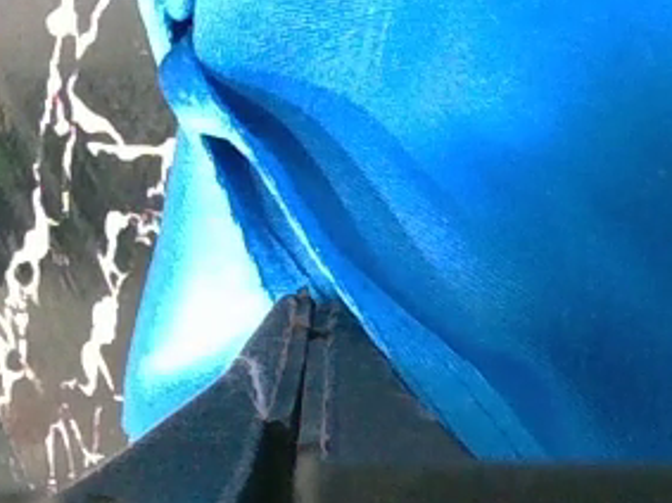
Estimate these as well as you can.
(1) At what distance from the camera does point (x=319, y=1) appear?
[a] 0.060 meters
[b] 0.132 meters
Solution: b
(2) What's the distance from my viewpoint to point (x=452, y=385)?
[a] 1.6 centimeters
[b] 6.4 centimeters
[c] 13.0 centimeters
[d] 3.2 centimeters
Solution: c
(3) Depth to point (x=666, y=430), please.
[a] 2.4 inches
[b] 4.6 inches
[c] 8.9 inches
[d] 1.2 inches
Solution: b
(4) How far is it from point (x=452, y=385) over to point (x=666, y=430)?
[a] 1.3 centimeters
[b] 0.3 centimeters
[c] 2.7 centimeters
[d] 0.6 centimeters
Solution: c
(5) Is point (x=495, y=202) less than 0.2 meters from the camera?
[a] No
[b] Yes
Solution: b
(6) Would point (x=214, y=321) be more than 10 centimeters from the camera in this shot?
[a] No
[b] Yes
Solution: b
